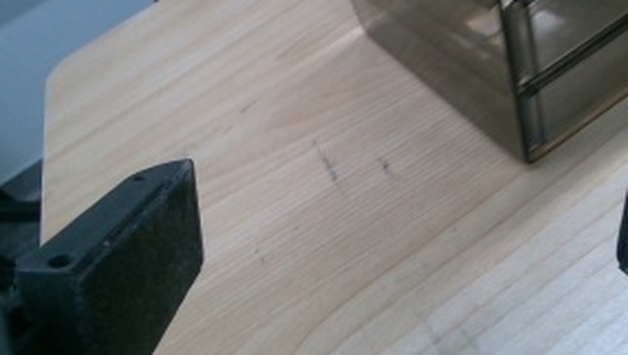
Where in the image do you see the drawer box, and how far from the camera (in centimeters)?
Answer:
554,20, 13.2 cm
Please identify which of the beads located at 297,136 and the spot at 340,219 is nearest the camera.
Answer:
I can't find the beads in this picture.
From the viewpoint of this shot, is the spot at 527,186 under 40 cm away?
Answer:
Yep
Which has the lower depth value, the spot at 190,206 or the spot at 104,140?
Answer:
The spot at 190,206
